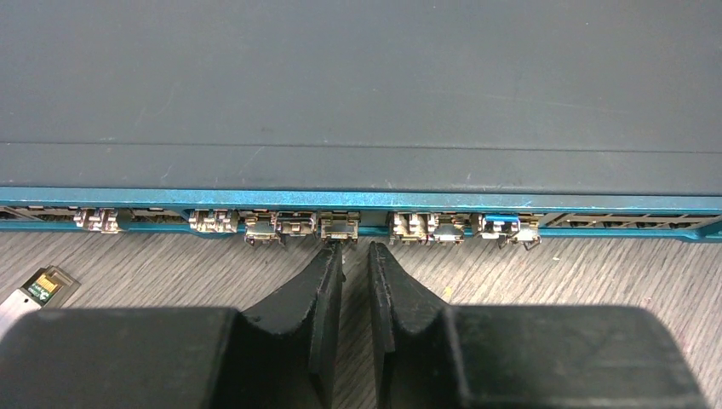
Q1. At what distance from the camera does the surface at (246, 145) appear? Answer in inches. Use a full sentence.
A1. The surface at (246, 145) lies at roughly 4.7 in from the camera.

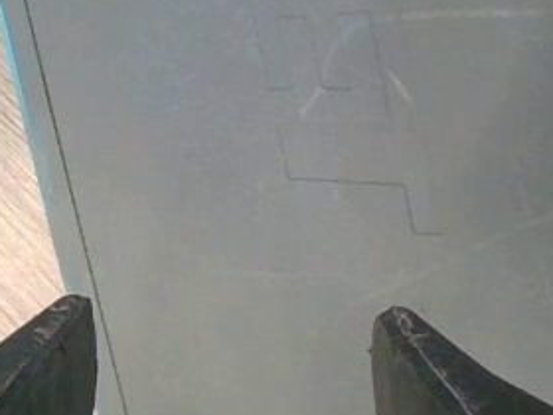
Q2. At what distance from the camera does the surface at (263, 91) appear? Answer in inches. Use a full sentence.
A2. The surface at (263, 91) lies at roughly 9.9 in from the camera.

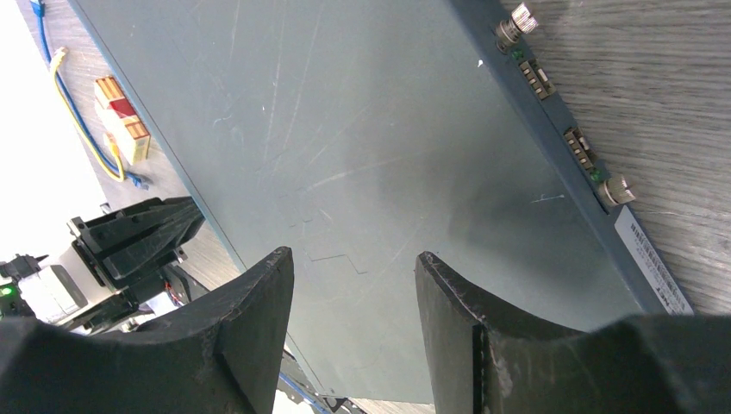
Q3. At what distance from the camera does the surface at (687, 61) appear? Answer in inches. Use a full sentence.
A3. The surface at (687, 61) lies at roughly 4.6 in from the camera.

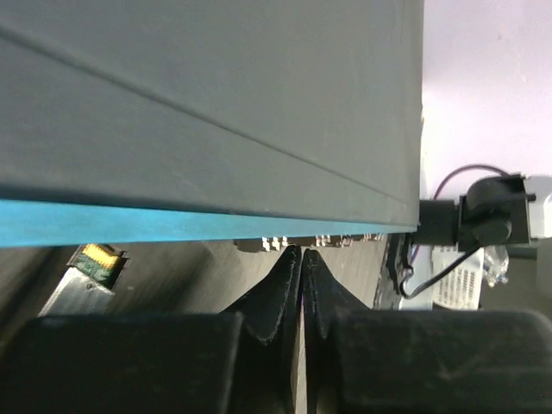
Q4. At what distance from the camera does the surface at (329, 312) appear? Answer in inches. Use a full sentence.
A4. The surface at (329, 312) lies at roughly 3.1 in from the camera.

